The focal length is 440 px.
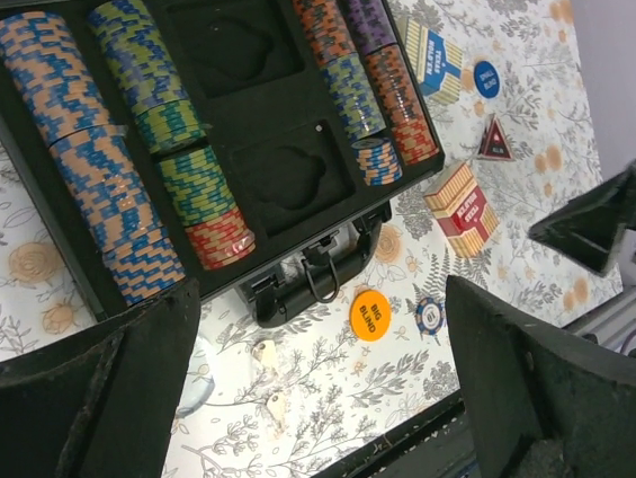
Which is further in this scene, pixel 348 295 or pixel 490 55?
pixel 490 55

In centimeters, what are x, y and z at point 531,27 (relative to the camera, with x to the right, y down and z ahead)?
(31.6, -31.2, 63.2)

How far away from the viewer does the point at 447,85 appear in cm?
48.9

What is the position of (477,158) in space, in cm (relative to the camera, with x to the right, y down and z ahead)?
(19.8, -10.0, 54.0)

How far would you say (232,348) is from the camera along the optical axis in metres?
0.357

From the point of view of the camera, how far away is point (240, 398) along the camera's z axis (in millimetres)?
357

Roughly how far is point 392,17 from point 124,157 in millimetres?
278

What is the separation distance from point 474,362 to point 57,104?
0.836ft

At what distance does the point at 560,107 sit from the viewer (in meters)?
0.657

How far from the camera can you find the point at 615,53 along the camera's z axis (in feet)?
2.307

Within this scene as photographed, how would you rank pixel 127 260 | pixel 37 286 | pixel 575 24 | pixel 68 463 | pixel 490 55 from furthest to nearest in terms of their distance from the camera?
pixel 575 24, pixel 490 55, pixel 37 286, pixel 127 260, pixel 68 463

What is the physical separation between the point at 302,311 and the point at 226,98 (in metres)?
0.183

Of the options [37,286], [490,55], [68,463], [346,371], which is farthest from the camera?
[490,55]

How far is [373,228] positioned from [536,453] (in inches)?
12.30

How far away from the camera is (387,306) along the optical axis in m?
0.442

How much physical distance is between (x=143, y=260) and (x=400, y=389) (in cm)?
29.6

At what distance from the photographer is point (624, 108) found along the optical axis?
0.712 m

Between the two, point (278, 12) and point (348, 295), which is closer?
point (278, 12)

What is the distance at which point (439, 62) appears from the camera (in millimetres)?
485

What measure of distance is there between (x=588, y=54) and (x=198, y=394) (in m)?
0.786

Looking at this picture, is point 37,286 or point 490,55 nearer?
point 37,286

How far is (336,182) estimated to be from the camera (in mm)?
372

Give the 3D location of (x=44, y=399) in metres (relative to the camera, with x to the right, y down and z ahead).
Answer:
(-0.042, 0.024, 0.068)
